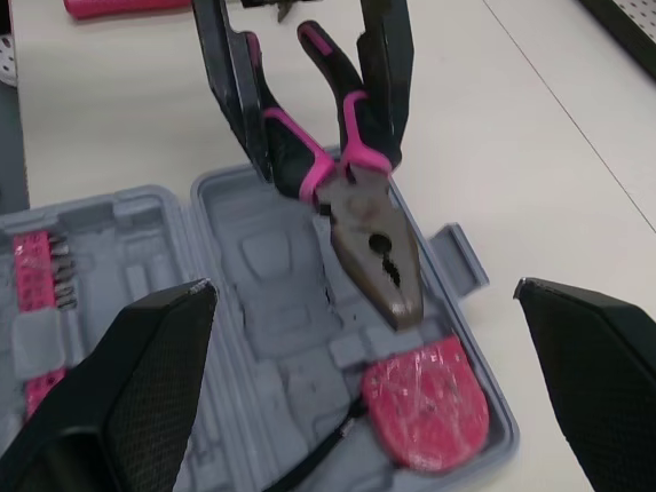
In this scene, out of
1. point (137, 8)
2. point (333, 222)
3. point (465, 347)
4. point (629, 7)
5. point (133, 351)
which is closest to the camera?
point (133, 351)

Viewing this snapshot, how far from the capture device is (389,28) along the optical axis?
0.16 metres

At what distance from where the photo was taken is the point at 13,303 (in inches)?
8.81

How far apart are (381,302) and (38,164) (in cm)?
24.8

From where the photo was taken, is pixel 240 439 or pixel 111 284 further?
pixel 111 284

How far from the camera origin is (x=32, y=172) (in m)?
0.27

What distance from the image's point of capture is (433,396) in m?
0.22

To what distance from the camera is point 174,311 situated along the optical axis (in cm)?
7.7

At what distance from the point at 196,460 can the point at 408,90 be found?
0.585 feet

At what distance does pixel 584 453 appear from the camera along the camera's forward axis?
0.251 feet

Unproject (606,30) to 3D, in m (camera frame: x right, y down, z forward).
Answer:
(0.266, -0.207, 0.421)

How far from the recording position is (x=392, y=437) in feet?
0.68

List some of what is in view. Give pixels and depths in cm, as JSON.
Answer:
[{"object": "red tape measure", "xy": [425, 405], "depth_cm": 21.3}]

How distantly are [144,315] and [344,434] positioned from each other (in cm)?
16.0

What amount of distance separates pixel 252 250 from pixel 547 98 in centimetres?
28.0

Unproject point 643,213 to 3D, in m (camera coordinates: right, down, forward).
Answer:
(0.232, -0.024, 0.322)

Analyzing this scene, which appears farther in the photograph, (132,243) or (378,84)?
(132,243)

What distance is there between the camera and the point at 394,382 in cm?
21.8
